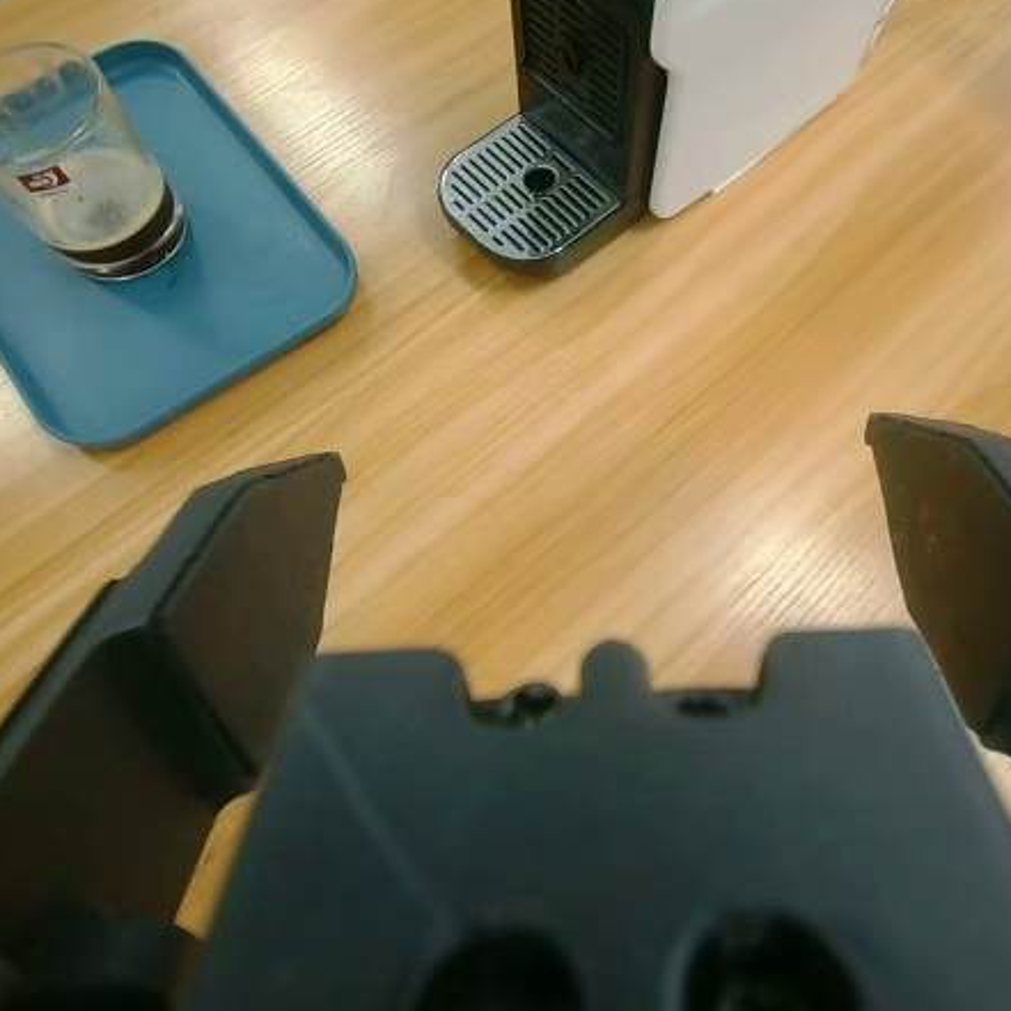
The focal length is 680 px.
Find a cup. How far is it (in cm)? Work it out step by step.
Location: (33, 118)
Edge pixels: (16, 215), (123, 108)
Apparent size = √((123 - 16)² + (215 - 108)²) = 151 px
Physical size ≈ 7.0 cm
Distance = focal length · physical size / apparent size = 680 · 7.0 / 151 = 31.5 cm
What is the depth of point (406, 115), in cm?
40.9
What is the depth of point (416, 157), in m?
0.40
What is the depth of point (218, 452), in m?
0.33
